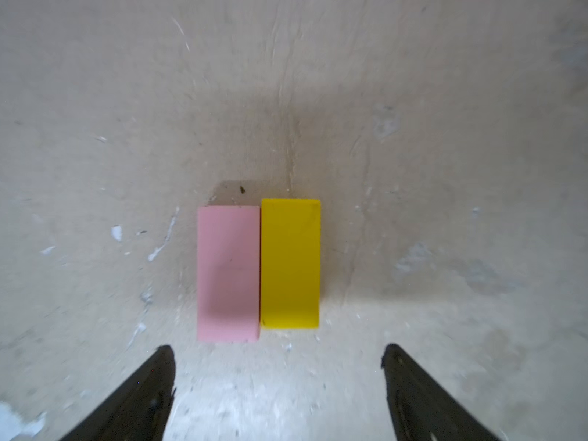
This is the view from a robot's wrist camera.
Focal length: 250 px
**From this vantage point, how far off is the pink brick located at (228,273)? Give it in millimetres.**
Somewhere near 115 millimetres.

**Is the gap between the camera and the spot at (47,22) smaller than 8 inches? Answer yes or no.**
Yes.

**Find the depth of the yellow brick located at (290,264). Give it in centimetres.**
Looks like 11.8 centimetres.

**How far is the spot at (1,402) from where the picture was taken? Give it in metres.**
Estimated at 0.121 metres.

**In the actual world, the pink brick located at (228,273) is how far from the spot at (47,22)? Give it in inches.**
About 6.1 inches, straight-line.

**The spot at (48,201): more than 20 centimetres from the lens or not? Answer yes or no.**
No.

